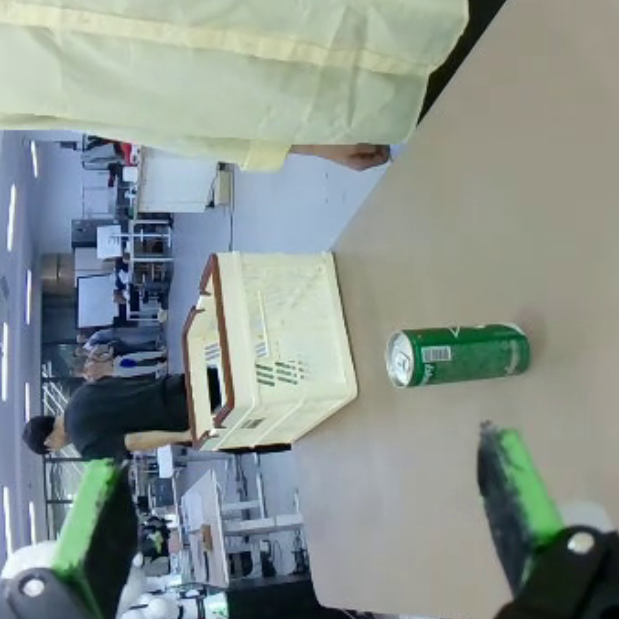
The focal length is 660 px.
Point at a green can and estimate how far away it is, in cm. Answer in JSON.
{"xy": [453, 354], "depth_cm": 57.3}
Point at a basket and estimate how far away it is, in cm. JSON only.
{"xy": [266, 343], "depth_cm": 98.3}
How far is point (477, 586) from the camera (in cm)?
68.2
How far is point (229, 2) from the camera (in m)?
0.661
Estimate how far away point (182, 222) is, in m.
5.534
